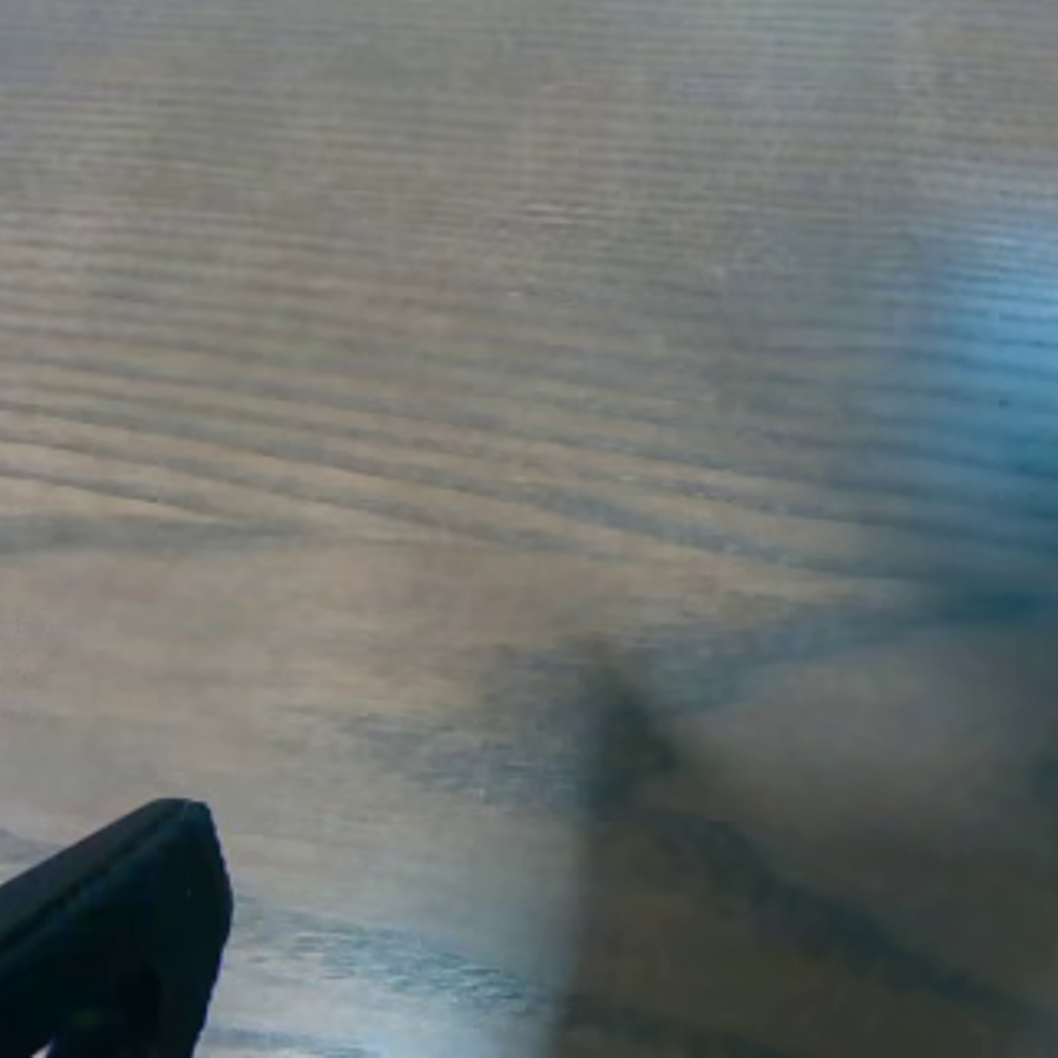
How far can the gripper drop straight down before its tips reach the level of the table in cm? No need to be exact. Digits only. 9
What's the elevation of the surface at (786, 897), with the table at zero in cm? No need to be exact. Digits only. 0
